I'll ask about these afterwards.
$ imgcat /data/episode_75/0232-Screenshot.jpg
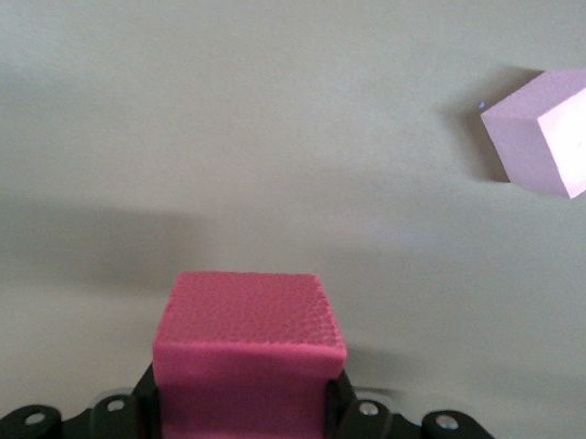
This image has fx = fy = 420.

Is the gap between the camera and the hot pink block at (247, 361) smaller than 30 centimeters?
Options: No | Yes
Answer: Yes
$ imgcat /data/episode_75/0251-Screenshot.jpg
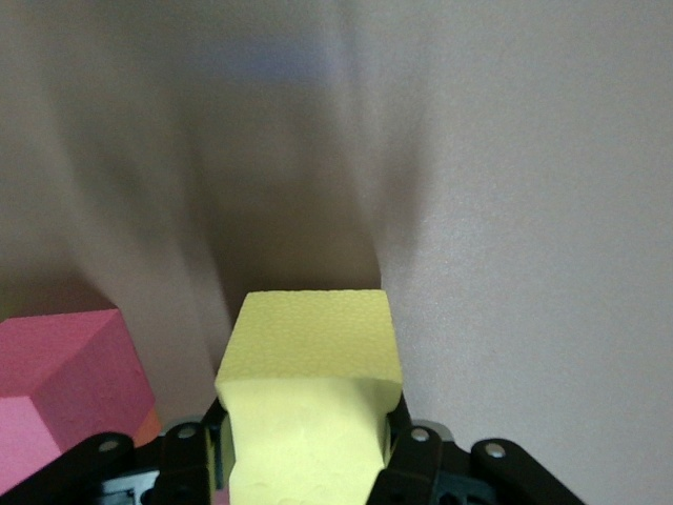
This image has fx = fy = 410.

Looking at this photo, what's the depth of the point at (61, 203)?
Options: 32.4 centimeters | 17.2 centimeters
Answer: 17.2 centimeters
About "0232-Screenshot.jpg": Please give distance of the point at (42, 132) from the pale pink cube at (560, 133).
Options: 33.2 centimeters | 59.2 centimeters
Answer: 33.2 centimeters
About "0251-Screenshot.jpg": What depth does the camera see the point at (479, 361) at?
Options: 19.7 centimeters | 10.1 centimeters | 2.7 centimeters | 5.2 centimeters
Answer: 19.7 centimeters
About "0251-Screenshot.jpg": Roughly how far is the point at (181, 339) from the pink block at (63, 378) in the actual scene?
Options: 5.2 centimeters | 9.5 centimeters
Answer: 5.2 centimeters
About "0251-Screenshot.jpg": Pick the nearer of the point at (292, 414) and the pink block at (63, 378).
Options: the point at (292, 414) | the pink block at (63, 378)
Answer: the point at (292, 414)
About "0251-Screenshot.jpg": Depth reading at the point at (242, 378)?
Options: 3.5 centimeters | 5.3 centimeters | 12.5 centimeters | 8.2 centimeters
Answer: 12.5 centimeters
